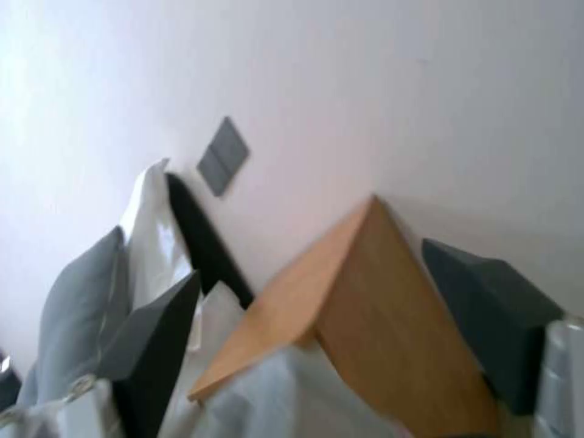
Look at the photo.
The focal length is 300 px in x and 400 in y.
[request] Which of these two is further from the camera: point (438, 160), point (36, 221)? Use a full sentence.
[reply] Seen from the camera, of point (438, 160) and point (36, 221) the further one is point (36, 221).
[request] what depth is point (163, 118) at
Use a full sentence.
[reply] The z-distance from the camera to point (163, 118) is 84.8 cm.
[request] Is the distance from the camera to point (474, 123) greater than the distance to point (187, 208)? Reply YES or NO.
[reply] NO
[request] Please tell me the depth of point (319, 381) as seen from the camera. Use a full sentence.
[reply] Measured from the camera, point (319, 381) is 40.0 cm away.
